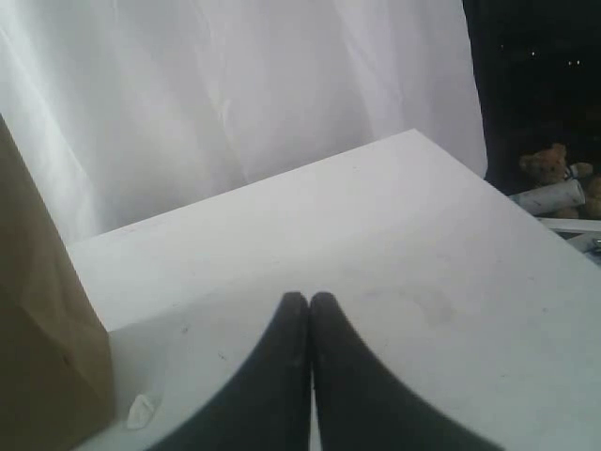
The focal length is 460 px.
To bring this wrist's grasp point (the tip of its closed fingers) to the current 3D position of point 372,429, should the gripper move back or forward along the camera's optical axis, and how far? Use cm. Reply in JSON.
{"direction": "back", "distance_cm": 5.8}

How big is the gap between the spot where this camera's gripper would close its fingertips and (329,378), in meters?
0.042

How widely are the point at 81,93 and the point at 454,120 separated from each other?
64.0 centimetres

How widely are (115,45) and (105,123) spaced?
4.90 inches

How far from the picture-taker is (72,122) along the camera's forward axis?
74.8cm

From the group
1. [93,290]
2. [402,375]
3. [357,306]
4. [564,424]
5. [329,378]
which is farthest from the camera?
[93,290]

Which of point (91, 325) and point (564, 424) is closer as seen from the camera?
point (564, 424)

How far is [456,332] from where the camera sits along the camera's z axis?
0.389 meters

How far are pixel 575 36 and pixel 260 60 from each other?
5.686ft

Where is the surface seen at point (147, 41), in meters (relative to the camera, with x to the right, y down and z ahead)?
(-0.232, -0.252, 0.716)

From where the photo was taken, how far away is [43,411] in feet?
1.208

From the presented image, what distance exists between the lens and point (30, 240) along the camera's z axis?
380mm

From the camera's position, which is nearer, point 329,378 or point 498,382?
point 329,378

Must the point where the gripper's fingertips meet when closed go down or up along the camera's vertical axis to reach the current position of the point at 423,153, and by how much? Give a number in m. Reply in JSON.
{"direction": "up", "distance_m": 0.112}

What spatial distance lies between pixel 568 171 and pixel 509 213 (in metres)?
1.313

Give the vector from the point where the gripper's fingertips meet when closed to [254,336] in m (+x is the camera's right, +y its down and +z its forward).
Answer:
(-0.045, 0.095, 0.334)

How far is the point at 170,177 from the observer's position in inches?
31.81

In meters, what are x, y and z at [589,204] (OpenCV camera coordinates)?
(0.962, -0.005, 1.552)

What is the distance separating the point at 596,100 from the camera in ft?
6.593

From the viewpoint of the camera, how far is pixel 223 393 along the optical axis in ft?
0.246

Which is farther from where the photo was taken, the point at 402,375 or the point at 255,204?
the point at 255,204

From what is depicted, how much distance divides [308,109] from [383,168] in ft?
0.632

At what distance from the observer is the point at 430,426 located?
6.2 cm

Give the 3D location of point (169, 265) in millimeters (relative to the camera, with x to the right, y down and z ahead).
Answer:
(-174, 80, 622)

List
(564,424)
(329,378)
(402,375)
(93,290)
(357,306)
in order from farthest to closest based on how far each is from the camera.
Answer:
(93,290), (357,306), (402,375), (564,424), (329,378)

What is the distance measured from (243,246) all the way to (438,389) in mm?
325

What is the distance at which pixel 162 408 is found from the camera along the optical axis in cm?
41.0
